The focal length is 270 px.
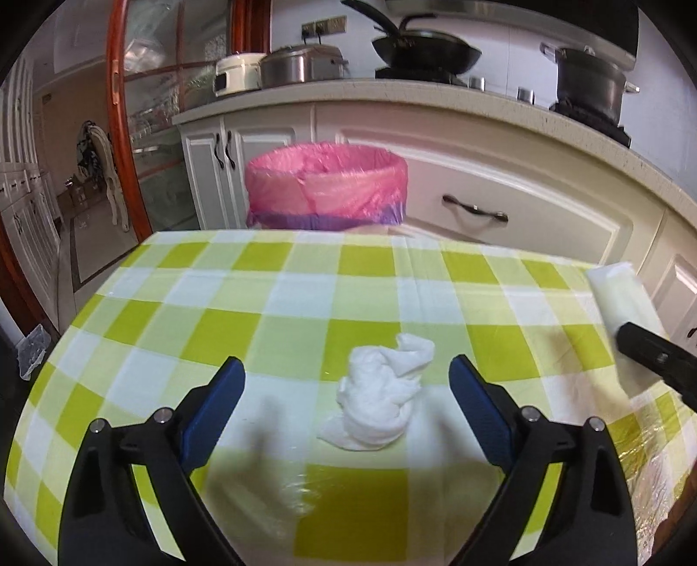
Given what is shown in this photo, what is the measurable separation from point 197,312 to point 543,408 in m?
0.29

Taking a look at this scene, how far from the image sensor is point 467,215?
1.468ft

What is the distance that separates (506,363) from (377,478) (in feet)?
0.42

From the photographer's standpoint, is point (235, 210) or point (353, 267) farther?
point (235, 210)

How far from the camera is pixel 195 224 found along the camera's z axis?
127.9 centimetres

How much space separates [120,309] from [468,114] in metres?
0.55

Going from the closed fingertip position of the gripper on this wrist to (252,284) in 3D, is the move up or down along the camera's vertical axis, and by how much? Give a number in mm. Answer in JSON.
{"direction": "up", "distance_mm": 37}

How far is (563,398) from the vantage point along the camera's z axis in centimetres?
14.2

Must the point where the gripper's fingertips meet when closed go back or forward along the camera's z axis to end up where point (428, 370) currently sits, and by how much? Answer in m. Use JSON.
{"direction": "forward", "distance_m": 0.043}

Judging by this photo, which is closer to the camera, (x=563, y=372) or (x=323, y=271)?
(x=563, y=372)

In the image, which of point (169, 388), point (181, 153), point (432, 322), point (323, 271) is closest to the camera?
point (169, 388)

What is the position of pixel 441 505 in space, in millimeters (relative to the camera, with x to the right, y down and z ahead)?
(50, 117, 101)

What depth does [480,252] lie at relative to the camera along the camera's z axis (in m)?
0.30

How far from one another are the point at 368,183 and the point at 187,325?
25.3 centimetres

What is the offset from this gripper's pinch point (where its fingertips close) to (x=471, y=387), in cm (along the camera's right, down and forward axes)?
(4.7, 0.3, -4.2)

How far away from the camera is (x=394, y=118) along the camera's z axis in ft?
1.37

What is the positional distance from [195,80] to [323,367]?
58.31 inches

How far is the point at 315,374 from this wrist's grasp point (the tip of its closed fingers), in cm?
5.2

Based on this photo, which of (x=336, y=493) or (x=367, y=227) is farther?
(x=367, y=227)

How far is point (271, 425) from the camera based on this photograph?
14.2 cm

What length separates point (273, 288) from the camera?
0.786 feet

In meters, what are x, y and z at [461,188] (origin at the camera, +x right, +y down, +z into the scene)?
(0.203, -0.176, 0.427)

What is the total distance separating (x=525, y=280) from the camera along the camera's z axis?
0.835 feet

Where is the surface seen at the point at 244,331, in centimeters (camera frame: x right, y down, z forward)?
(-8.1, 3.5, 19.8)

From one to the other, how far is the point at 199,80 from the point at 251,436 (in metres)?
1.52

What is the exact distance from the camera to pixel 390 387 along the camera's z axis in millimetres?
123

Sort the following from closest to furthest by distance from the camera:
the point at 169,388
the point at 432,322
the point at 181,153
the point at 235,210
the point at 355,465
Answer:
1. the point at 355,465
2. the point at 169,388
3. the point at 432,322
4. the point at 235,210
5. the point at 181,153
